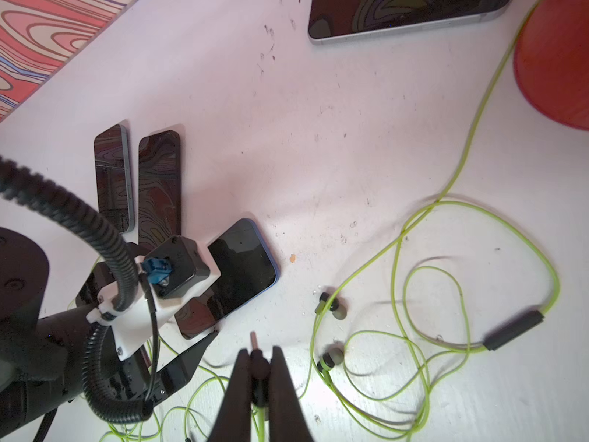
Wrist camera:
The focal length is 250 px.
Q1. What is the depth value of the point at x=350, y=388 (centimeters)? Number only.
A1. 22.2

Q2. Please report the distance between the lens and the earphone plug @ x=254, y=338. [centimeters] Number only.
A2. 23.1

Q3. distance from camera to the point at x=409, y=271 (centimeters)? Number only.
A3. 21.2

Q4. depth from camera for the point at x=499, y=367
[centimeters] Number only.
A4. 19.2

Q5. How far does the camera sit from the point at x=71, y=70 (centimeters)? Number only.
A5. 39.9

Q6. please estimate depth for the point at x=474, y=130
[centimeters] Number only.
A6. 20.3

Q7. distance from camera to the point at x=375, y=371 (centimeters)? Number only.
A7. 21.7

